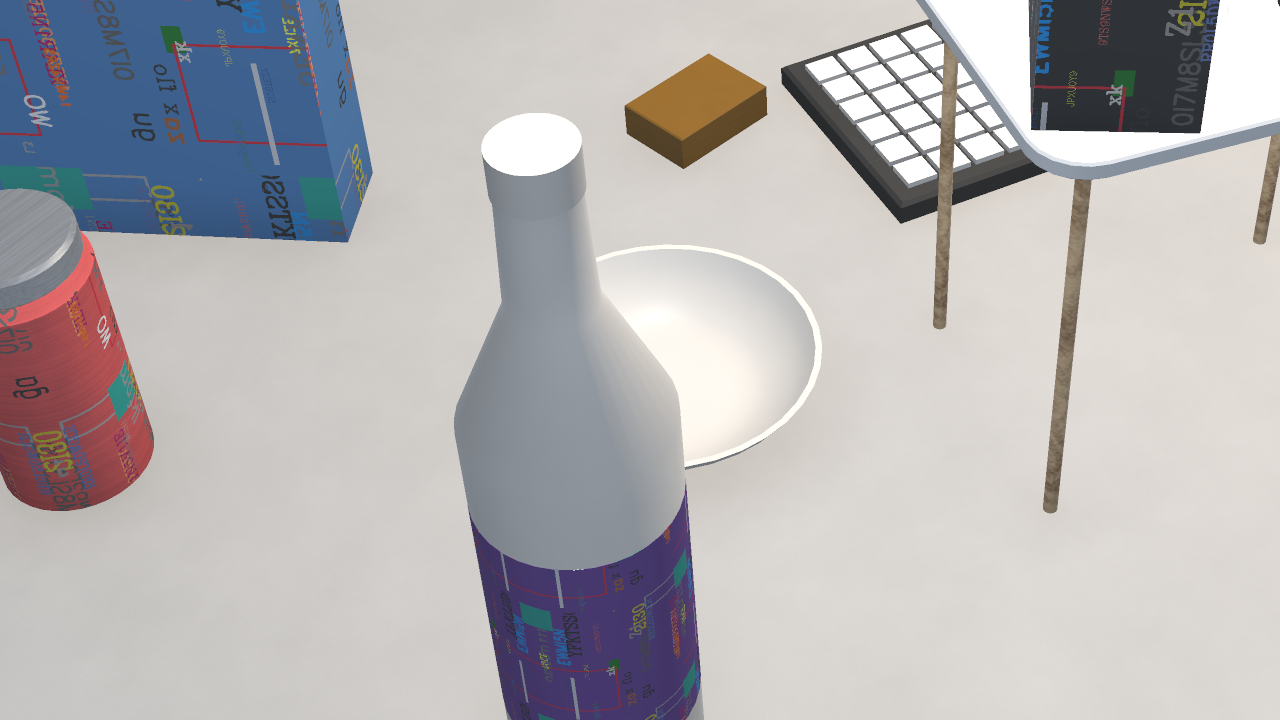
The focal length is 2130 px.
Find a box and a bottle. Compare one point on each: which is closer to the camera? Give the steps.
Box: pixel (696, 110), depth: about 109.6 cm
Bottle: pixel (573, 463), depth: about 68.3 cm
Comparison: 68.3 < 109.6
Closer: bottle
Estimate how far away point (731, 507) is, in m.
0.927
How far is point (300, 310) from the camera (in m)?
1.037
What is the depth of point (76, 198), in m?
1.074
